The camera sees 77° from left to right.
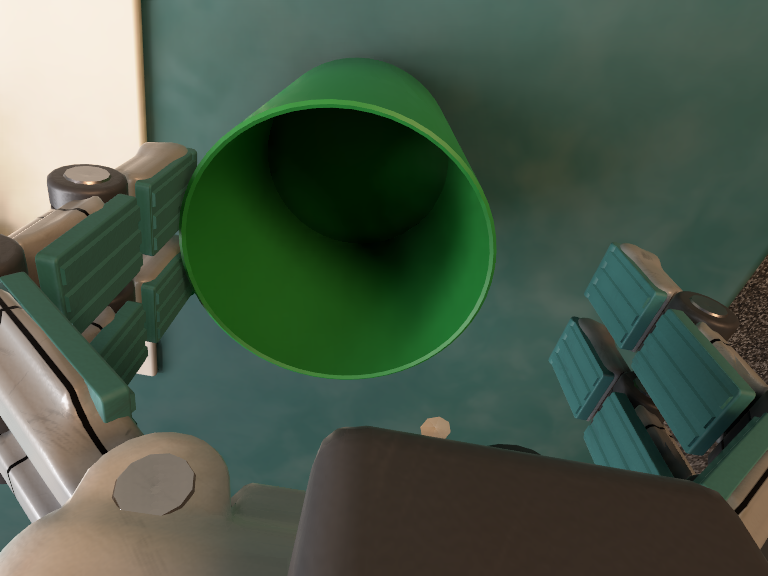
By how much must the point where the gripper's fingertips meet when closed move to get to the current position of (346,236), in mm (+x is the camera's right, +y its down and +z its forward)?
(-21, -17, 74)

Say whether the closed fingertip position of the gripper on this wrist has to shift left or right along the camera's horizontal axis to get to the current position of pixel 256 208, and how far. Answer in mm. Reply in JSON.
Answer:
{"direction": "left", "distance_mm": 53}

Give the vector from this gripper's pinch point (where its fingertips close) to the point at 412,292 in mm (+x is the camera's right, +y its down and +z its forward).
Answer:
(7, 8, 31)

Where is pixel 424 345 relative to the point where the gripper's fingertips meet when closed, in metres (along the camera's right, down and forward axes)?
(0.010, 0.025, 0.004)

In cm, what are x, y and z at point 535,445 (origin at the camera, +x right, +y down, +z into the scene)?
(9.8, 10.2, 31.2)

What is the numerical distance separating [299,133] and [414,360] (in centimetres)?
10.8

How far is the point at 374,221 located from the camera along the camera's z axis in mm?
219

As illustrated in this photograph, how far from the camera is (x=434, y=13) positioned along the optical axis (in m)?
0.182

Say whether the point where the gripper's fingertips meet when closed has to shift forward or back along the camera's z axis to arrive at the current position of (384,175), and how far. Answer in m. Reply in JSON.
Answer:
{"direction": "forward", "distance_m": 0.058}

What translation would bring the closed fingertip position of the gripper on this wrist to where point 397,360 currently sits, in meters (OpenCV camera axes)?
(0.001, 0.030, 0.006)

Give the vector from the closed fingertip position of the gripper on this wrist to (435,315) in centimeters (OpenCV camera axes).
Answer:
(1.4, 1.6, 1.0)

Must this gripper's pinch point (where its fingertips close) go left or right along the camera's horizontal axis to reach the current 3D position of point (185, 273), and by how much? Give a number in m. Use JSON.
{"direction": "left", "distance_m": 0.062}

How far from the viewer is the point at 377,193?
21.2cm

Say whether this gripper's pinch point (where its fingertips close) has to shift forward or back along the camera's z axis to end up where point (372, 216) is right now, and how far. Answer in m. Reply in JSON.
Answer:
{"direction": "forward", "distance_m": 0.068}

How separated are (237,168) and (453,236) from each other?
0.260ft

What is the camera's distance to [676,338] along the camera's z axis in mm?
109

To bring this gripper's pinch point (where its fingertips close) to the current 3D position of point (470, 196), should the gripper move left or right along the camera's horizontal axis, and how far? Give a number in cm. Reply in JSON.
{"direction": "right", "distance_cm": 2.4}

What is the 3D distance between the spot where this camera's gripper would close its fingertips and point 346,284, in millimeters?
51

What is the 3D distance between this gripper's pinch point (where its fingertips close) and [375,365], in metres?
0.033

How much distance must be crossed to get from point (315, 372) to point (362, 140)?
100mm
